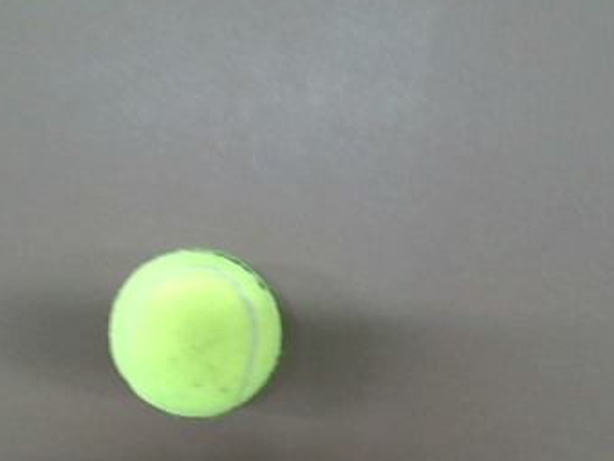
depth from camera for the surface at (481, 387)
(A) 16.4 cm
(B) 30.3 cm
(B)
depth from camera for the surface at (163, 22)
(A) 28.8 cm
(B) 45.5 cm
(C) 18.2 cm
(A)
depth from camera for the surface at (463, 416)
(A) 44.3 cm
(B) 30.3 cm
(B)
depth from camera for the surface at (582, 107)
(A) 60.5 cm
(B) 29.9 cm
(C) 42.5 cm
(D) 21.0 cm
(B)
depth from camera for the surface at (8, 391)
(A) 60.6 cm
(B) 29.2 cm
(B)
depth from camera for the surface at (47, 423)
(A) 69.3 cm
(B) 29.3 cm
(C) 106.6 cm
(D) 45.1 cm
(B)
